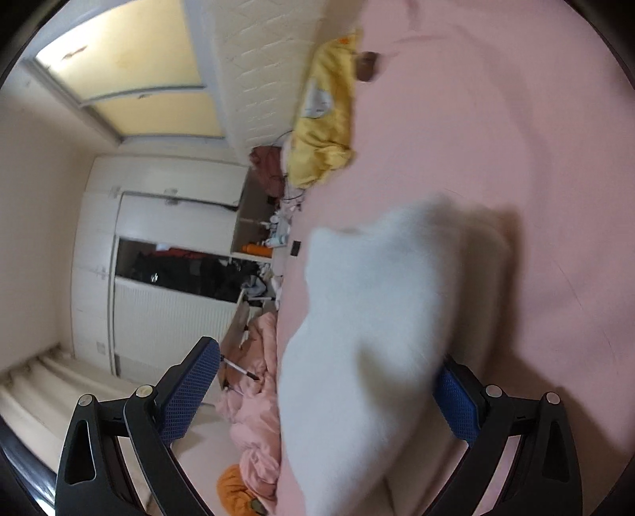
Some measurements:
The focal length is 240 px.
closer to camera: point 202,248 or point 206,461? Tell me briefly.
=> Point 206,461.
From where this photo was taken, how far away is point 199,178? Report lengths in metres. Round it. Tell me briefly.
=> The depth is 1.5 m.
what is distance of point 127,184 to the camera
Report lengths in metres. Round it. Tell me briefly.
=> Roughly 1.4 m.
Depth estimate for point 191,346, please. Report lengths in metres. Round it. Tell me briefly.
=> That's 1.6 m.
need distance point 199,178 to point 127,184
Report lengths in metres. Round it. Tell me briefly.
=> Roughly 0.6 m.
Ranking point 490,154 and point 168,382 by distance from the camera, which comes out farther? Tell me briefly.
=> point 490,154
